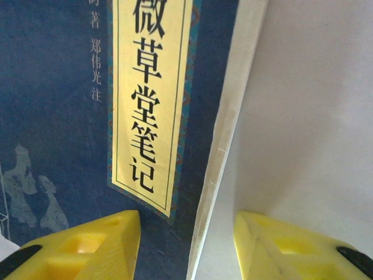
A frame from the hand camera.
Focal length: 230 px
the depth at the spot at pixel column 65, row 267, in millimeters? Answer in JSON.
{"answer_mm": 59}
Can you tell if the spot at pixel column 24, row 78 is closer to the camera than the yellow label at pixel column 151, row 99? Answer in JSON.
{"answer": false}
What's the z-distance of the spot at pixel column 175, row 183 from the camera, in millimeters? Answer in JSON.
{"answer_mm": 84}
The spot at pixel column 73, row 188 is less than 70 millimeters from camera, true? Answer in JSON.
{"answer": false}
